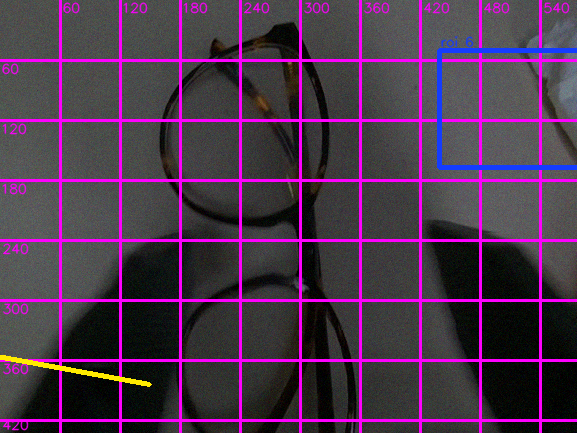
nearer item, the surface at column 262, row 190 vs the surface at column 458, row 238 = The surface at column 458, row 238
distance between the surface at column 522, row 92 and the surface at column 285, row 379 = 166mm
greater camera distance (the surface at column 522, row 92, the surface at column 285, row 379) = The surface at column 522, row 92
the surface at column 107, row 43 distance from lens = 114mm
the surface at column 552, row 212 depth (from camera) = 182mm
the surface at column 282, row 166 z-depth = 130mm
